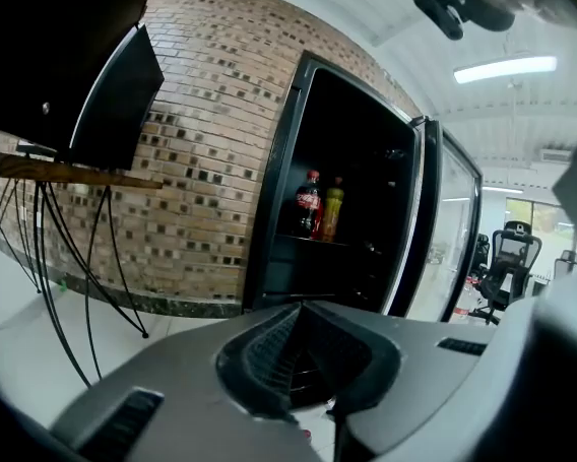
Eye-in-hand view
nearer the camera? the surface at (258, 99) or the surface at (284, 126)
Reply in plain English. The surface at (284, 126), it seems.
nearer the camera? the surface at (227, 235) or the surface at (326, 225)
Reply in plain English. The surface at (326, 225), it seems.
nearer the camera? the surface at (328, 219) or the surface at (207, 106)
Reply in plain English. The surface at (328, 219), it seems.
Distance of the surface at (239, 252) from the lens? Reply in plain English. Depth: 0.824 m.
The surface at (239, 252) to the surface at (328, 219), how far? Reply in plain English. My estimate is 0.538 m.
Between the surface at (284, 126) and the surface at (227, 235), how far is it? Reply in plain English. They're about 0.683 m apart.
